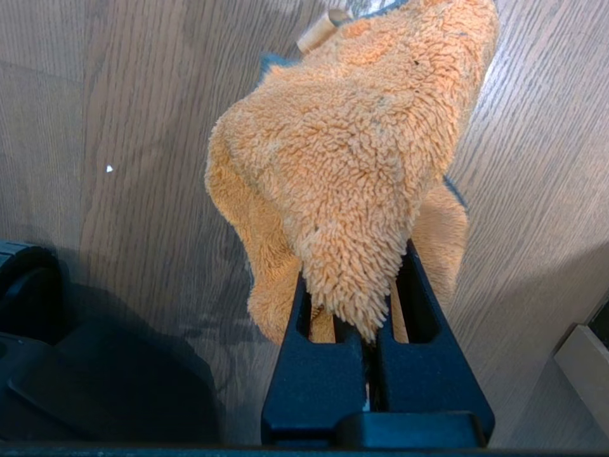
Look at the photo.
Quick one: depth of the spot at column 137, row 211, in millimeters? Its depth is about 467 mm.
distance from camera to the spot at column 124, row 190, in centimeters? The camera is 45.8 cm from the spot at column 124, row 190.
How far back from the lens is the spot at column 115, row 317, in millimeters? The depth is 539 mm.
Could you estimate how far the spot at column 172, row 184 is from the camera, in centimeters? About 44.5 cm.
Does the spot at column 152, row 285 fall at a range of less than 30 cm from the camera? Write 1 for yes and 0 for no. 0
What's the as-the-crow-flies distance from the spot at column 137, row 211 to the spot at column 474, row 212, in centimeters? About 36.8 cm.
